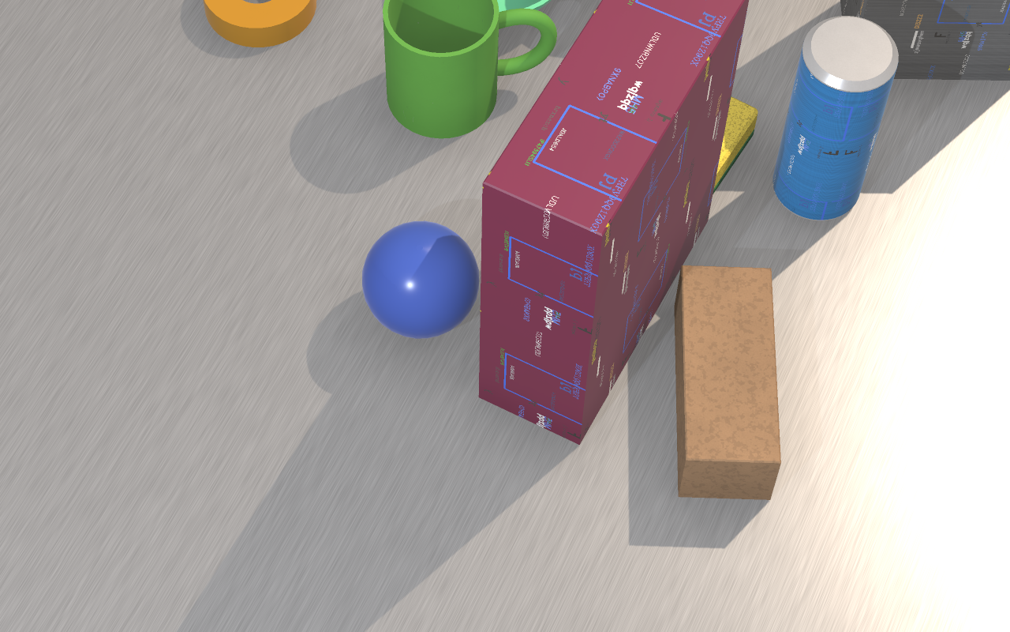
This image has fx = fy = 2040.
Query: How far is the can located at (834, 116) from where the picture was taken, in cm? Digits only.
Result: 113.4
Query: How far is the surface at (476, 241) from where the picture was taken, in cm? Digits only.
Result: 121.3
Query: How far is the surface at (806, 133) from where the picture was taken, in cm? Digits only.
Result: 115.9
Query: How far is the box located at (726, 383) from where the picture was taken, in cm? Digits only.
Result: 111.4
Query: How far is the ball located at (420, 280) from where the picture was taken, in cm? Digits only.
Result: 112.6
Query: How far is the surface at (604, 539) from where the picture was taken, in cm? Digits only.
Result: 111.4
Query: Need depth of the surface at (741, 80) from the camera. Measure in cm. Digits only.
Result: 128.0
